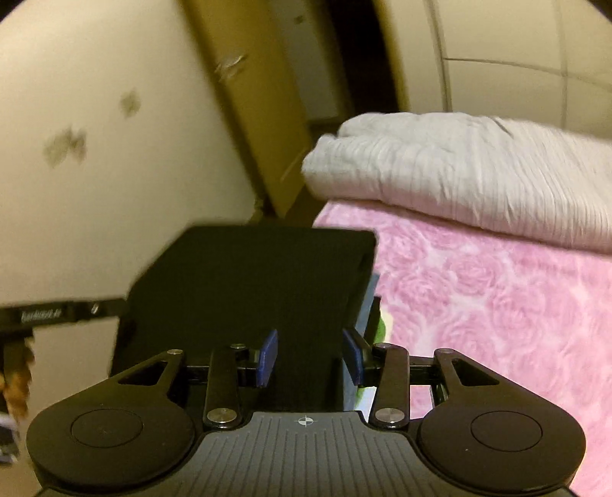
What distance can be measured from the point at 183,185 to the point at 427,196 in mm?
1152

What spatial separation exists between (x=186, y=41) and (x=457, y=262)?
1.626 metres

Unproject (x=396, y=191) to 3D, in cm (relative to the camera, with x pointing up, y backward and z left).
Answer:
(17.9, -66.2, -23.1)

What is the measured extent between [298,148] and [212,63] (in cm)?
85.3

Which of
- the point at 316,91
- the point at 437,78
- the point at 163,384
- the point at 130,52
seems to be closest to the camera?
the point at 163,384

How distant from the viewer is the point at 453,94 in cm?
145.6

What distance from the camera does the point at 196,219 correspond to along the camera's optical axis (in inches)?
55.23

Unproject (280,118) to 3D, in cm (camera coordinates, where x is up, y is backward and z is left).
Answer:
(93.3, -165.0, 14.3)

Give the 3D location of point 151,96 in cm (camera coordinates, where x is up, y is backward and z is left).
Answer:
(79.0, -103.1, 71.0)

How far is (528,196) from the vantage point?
479 millimetres

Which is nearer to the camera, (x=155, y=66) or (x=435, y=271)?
(x=435, y=271)

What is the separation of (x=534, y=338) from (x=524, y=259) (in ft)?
0.644

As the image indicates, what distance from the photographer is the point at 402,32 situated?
1.287 meters

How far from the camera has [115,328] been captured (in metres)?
1.035

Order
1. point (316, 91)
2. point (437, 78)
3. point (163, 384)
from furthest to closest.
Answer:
point (316, 91) → point (437, 78) → point (163, 384)

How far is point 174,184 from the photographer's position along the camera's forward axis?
125.8 cm

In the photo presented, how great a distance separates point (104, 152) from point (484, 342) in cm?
136.9

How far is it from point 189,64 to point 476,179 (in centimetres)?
146.8

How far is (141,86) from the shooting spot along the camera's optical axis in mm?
966

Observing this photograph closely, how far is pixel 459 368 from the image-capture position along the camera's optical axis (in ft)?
0.244

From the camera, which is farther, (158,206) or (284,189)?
(284,189)

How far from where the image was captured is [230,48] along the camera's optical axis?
1214 millimetres

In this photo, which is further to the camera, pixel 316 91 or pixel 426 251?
pixel 316 91
